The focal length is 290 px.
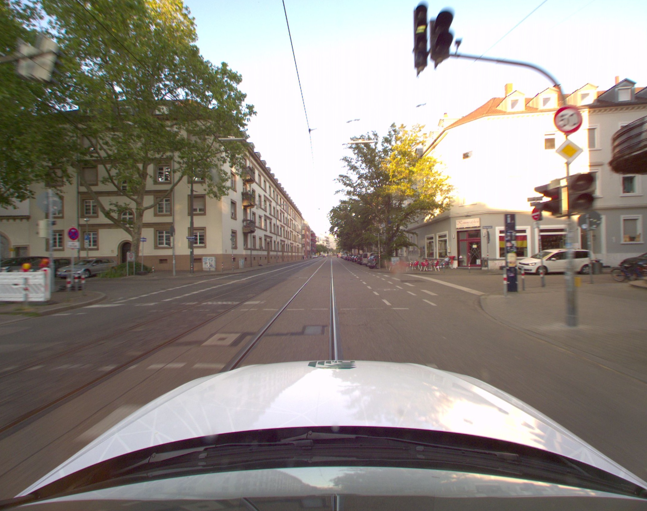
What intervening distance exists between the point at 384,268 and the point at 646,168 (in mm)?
19148

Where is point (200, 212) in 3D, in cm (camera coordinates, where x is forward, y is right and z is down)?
(2825, -1210, -414)

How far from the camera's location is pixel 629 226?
21.2 meters

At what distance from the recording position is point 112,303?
10.3 m

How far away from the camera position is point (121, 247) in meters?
28.5

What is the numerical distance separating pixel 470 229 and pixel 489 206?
2.22m

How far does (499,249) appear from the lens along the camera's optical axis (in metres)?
27.2

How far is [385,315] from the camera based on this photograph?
7117 millimetres

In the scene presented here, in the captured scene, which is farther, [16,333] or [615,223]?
[615,223]

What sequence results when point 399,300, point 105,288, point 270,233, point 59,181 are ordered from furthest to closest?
point 270,233 > point 59,181 > point 105,288 > point 399,300

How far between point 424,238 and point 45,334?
103ft

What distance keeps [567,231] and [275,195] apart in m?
44.6

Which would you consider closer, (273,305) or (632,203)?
(273,305)

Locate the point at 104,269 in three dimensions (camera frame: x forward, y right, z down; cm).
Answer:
(2069, -1567, 94)

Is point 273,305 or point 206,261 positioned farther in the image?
point 206,261

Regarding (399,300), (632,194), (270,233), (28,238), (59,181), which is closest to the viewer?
(399,300)

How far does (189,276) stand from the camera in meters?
23.0

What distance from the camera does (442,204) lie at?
23415 millimetres

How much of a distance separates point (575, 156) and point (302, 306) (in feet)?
23.8

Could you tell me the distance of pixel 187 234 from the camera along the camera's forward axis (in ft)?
92.0

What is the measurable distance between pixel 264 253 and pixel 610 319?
4234 centimetres

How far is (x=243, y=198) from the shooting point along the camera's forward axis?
34.5 m

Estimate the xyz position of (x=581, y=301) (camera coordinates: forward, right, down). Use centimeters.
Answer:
(768, 700, 123)
